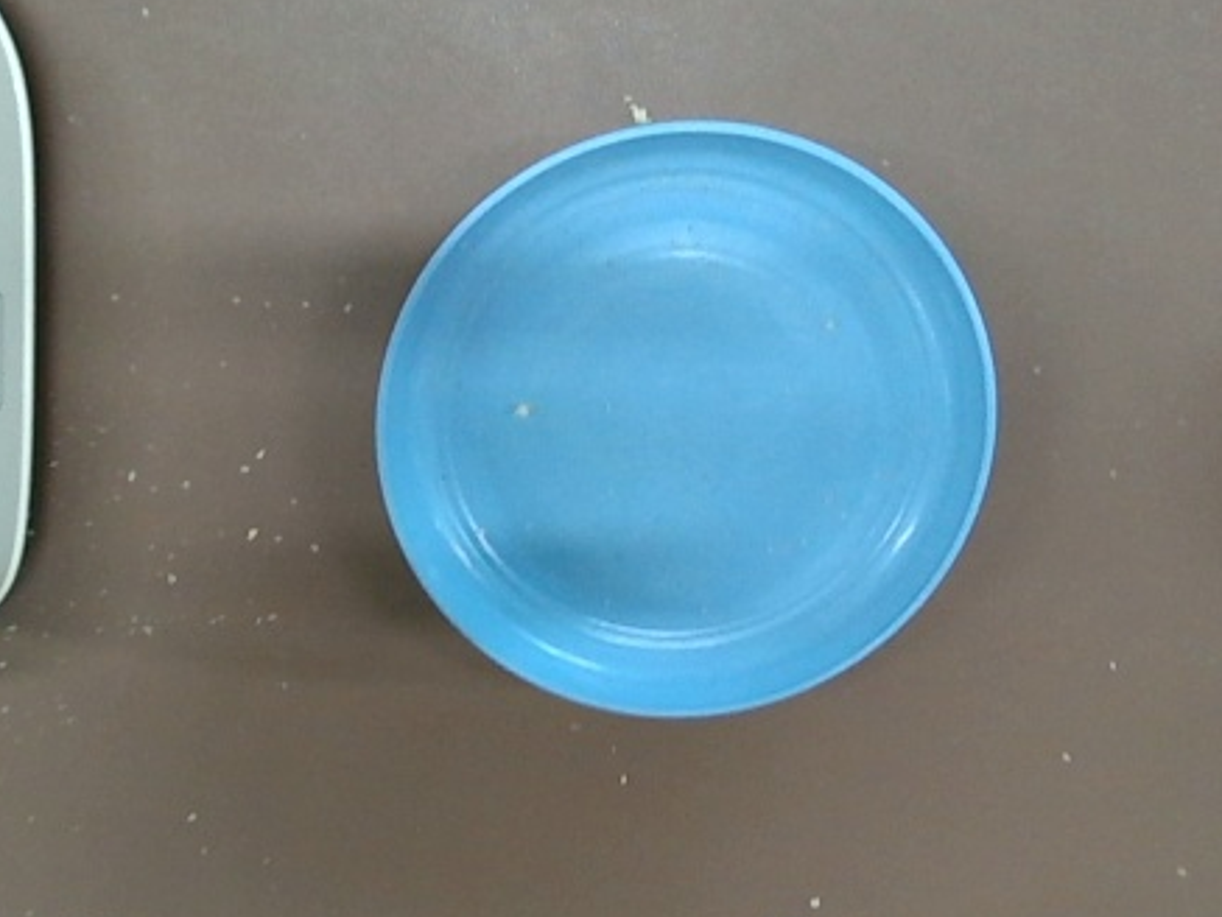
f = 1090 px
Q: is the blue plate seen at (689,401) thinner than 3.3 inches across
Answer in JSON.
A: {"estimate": false}
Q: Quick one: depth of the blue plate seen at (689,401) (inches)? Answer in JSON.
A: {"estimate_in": 14.3}
